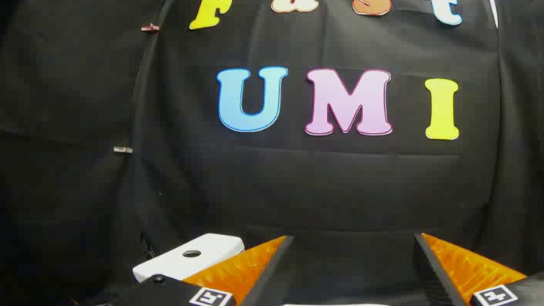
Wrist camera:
what is distance of the spot at (342,115) to the camera
Use meters. Just the number.
0.98

The spot at (144,131) and the spot at (393,168): which of them is farther from the lens?
spot at (144,131)

Say which is more distant from the camera: the spot at (165,171) or the spot at (416,226).
spot at (165,171)

Distance of the spot at (165,171) relative to the spot at (416,226) (meters)? Just the number.
1.16

